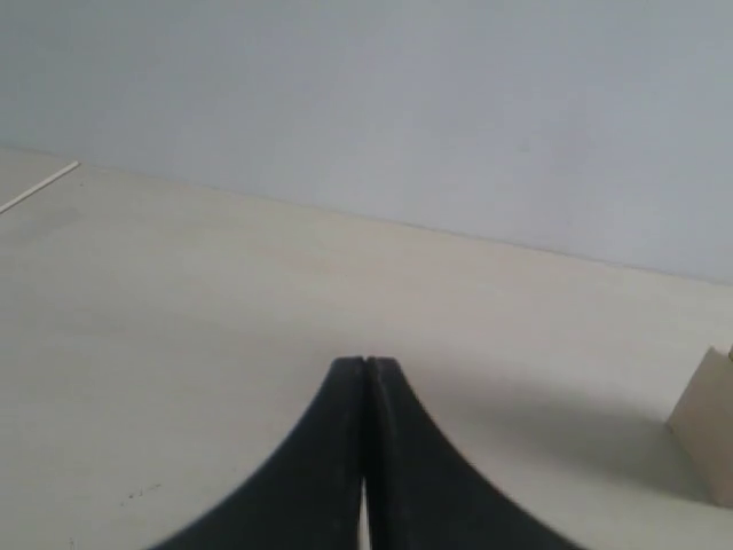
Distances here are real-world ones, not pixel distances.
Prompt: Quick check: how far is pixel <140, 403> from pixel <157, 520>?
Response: ~3.5in

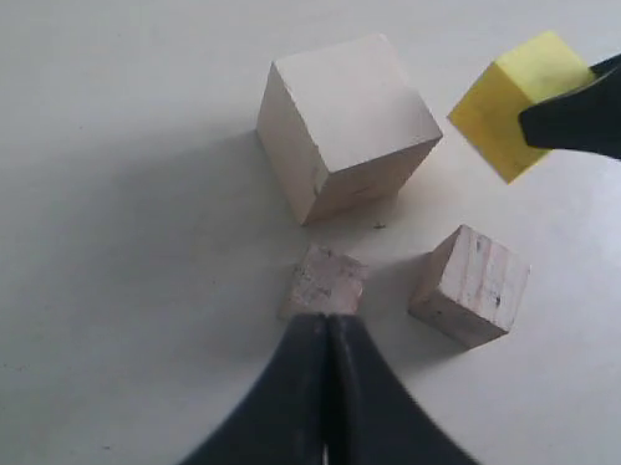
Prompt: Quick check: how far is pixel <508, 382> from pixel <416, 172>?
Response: ~6.1in

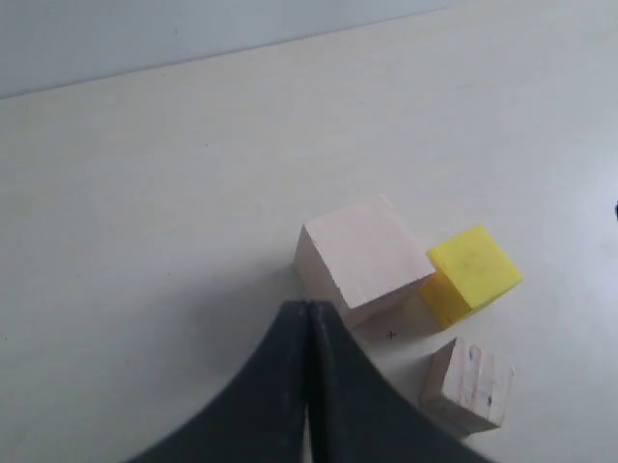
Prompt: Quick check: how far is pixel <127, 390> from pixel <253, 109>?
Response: ~12.4in

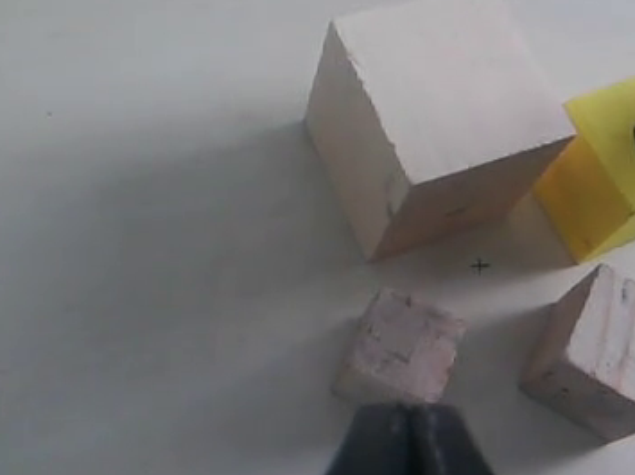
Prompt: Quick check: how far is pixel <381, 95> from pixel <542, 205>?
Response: ~5.0in

